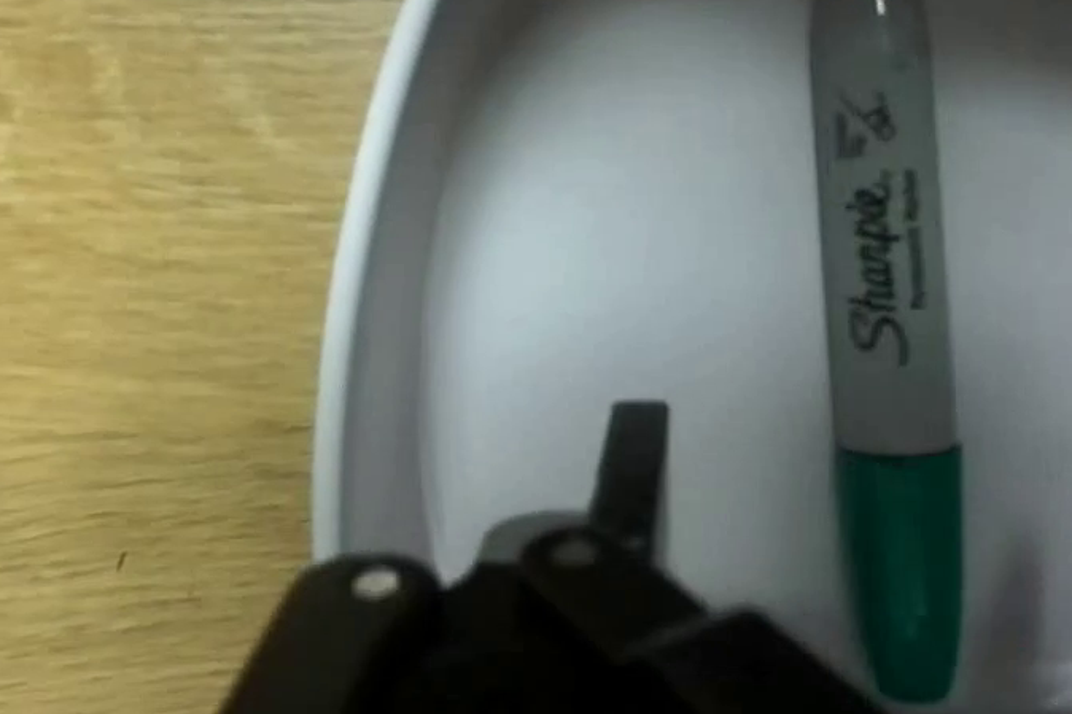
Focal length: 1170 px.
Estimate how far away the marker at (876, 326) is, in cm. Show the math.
True size ≈ 2.3 cm
Edge pixels: (826, 330), (949, 322)
Apparent size = √((949 - 826)² + (330 - 322)²) = 123 px
Depth = focal length × true size / apparent size = 1170 × 2.3 / 123 = 21.9 cm
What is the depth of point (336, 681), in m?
0.097
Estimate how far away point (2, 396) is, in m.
0.207
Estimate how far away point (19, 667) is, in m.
0.219
